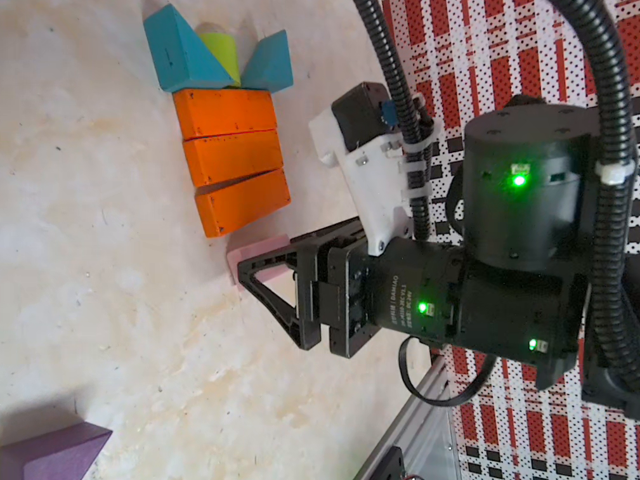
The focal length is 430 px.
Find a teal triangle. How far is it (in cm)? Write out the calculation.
Pixel: (184, 62)
Edge pixels: (157, 77), (202, 41)
Size in the image = √((202 - 157)² + (77 - 41)²) = 58 px
Physical size ≈ 3.5 cm
Depth = focal length × physical size / size in the image = 430 × 3.5 / 58 = 25.9 cm
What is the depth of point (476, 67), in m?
0.553
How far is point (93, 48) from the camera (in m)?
0.240
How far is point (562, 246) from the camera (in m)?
0.189
